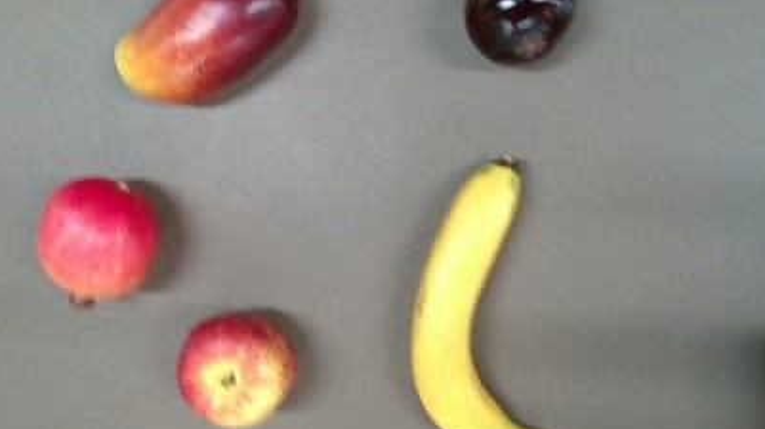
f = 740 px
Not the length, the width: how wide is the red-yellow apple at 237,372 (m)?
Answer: 0.074 meters
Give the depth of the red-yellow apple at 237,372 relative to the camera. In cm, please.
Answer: 45.8 centimeters
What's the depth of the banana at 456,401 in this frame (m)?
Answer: 0.461 meters
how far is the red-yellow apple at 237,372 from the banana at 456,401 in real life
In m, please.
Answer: 0.137 meters
